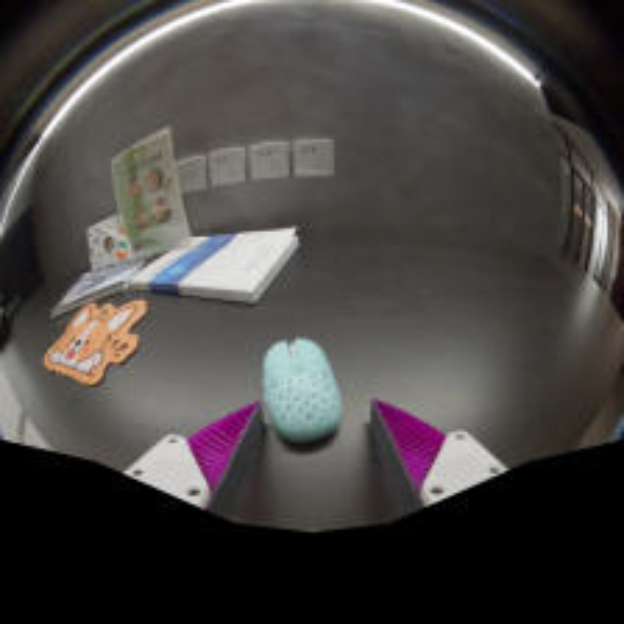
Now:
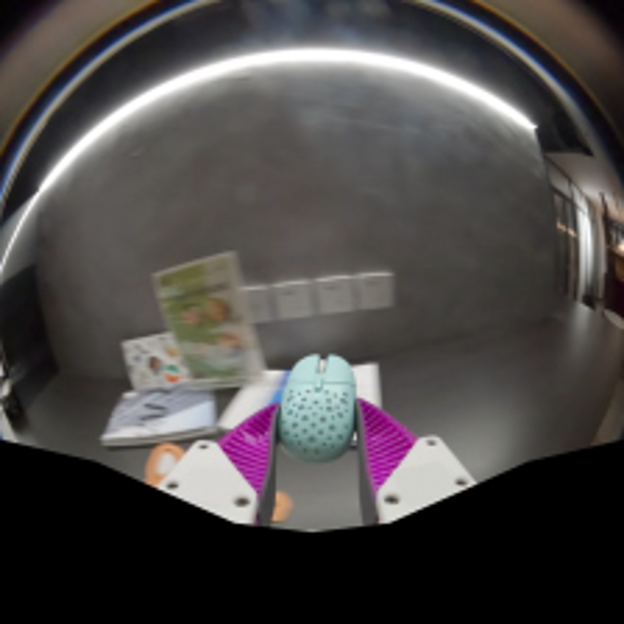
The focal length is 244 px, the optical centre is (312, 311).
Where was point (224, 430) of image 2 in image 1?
[134, 285]
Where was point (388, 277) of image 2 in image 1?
[327, 144]
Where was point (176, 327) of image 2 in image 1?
[123, 202]
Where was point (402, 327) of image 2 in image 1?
[347, 203]
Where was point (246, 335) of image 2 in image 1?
[175, 202]
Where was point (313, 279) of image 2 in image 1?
[247, 146]
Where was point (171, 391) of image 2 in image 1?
[115, 265]
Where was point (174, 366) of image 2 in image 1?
[122, 242]
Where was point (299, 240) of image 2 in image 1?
[236, 113]
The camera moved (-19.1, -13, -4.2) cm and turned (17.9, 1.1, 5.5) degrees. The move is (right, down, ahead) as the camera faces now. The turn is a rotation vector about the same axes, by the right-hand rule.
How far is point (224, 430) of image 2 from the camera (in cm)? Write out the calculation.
Match in image 1: (134, 285)
Lens distortion: too large to triangulate
Estimated depth: about 41.2 cm
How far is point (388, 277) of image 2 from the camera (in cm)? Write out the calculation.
Match in image 1: (327, 144)
Lens distortion: too large to triangulate
Estimated depth: about 58.6 cm
